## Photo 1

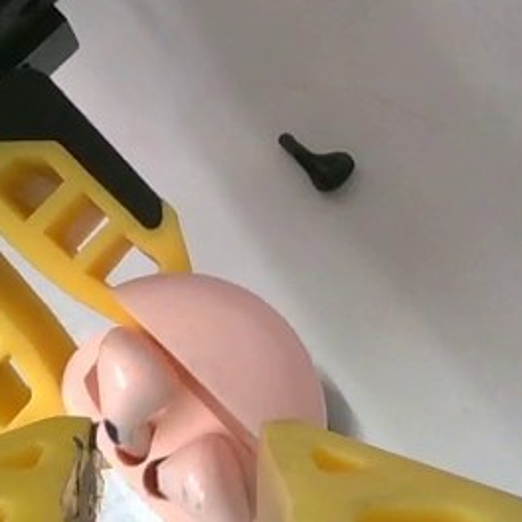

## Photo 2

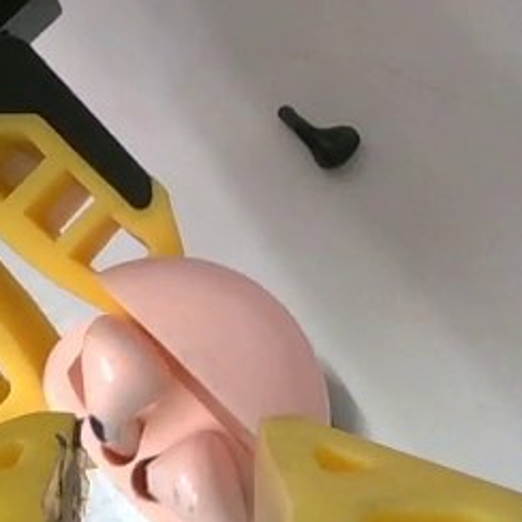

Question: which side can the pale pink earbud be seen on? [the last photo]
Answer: left

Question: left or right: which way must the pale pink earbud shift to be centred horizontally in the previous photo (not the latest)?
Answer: right

